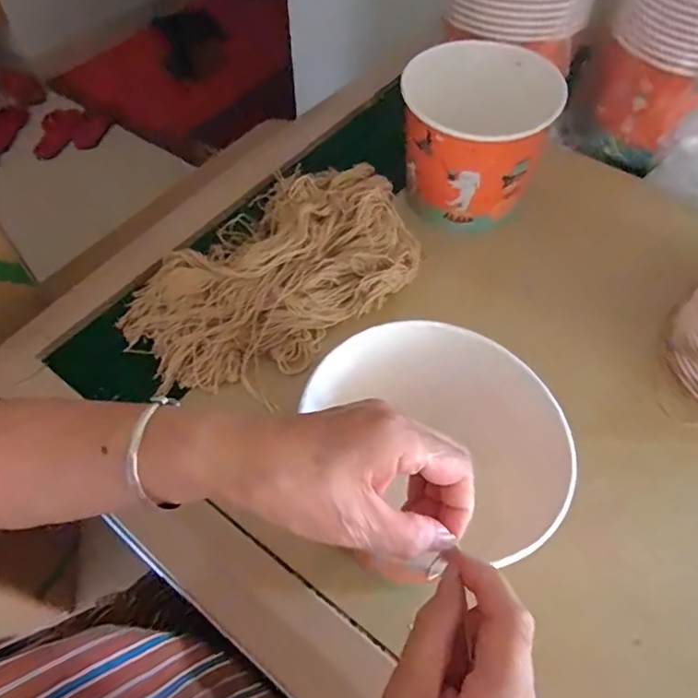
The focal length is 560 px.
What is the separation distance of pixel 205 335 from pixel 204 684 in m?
0.28

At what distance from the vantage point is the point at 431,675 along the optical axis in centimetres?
24.6

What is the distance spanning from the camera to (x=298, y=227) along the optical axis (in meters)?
0.54

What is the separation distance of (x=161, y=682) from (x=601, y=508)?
35.6 centimetres

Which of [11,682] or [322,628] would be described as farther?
[322,628]

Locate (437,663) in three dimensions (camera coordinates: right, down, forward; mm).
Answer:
(39, 140, 249)

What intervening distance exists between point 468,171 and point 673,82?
26.6 cm

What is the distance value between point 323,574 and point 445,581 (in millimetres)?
175

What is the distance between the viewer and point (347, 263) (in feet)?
1.78

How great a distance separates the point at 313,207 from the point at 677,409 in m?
0.39

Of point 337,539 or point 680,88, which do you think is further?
point 680,88

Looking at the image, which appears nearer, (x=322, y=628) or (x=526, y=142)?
(x=322, y=628)

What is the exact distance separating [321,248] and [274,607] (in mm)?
327

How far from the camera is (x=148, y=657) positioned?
0.37 meters

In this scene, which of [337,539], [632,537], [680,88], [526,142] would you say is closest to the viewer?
[337,539]

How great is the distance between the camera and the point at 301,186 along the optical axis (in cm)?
57.3

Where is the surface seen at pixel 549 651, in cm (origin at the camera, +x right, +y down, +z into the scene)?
(15.2, 23.0, 42.3)

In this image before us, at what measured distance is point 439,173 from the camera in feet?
1.80

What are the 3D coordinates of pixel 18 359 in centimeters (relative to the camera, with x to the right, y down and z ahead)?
(-31.2, 0.9, 52.7)

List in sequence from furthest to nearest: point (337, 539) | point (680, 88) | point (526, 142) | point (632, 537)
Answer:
point (680, 88) > point (526, 142) > point (632, 537) > point (337, 539)

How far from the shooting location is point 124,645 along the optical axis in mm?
361

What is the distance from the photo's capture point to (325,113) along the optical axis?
29.36 inches

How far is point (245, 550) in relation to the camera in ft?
1.52
